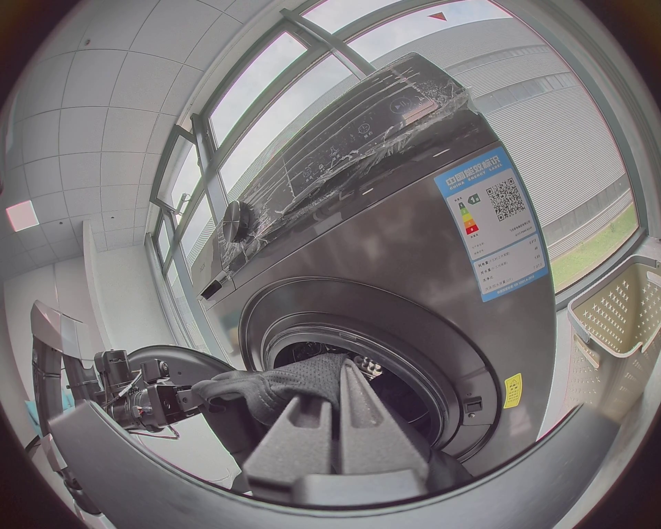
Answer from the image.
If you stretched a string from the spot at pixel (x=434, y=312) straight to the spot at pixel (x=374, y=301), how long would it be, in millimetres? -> 58 millimetres
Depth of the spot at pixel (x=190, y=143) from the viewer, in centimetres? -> 154.5 centimetres
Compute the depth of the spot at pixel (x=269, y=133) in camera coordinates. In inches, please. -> 43.7 inches
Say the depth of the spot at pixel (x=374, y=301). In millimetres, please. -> 173 millimetres
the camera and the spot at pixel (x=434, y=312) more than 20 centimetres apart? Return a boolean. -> False
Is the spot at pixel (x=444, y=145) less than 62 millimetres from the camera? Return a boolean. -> False
